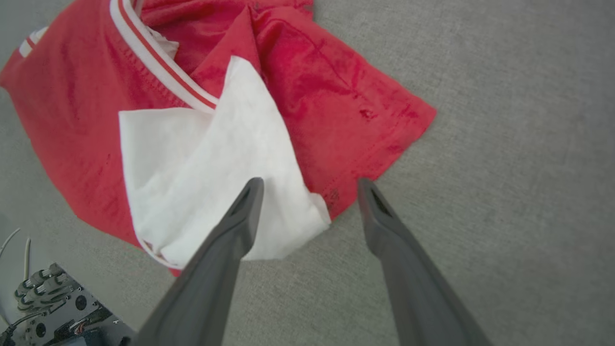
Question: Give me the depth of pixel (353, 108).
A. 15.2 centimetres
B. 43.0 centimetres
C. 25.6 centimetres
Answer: A

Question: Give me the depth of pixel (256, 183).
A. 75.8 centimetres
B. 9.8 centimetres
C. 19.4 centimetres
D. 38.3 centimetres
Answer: B

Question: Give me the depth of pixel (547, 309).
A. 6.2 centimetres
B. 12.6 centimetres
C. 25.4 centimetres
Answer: B

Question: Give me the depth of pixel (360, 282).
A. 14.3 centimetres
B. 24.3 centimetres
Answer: A

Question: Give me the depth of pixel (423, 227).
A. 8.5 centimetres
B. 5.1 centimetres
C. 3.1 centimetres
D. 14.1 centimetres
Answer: D

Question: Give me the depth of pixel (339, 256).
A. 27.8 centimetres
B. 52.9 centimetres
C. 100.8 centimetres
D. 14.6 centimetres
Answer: D

